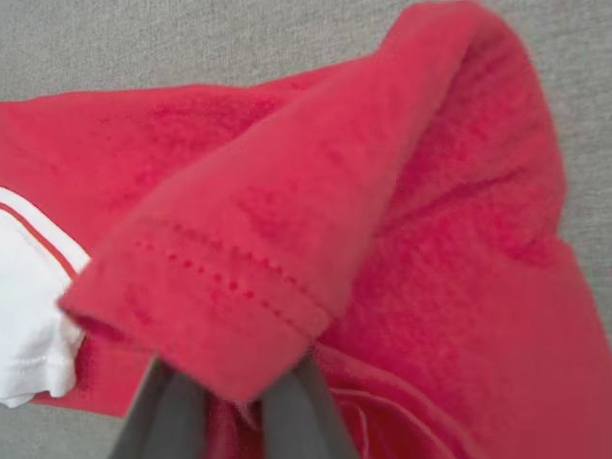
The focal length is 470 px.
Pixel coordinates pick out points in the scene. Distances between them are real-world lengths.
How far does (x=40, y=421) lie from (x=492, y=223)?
0.239m

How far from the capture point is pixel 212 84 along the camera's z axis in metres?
0.195

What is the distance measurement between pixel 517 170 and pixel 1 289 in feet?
0.742

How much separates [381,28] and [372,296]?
92 millimetres

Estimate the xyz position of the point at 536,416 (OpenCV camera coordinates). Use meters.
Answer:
(0.060, 0.050, 0.138)

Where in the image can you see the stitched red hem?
(198, 302)

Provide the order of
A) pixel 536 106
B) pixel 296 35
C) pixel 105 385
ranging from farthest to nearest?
1. pixel 105 385
2. pixel 296 35
3. pixel 536 106

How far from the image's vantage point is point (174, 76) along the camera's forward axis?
204 mm

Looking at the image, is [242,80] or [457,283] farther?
[242,80]

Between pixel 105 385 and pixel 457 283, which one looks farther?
pixel 105 385

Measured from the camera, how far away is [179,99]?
185 millimetres

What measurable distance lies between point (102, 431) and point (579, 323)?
0.653ft

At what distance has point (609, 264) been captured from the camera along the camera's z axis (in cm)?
14.1

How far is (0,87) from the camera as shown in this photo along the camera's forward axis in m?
0.265

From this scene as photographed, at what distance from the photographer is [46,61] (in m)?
0.247

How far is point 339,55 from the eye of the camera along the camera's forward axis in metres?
0.174

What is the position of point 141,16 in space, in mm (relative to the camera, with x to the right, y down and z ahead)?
(-79, -105, 217)

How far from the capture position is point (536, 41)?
15.1 centimetres
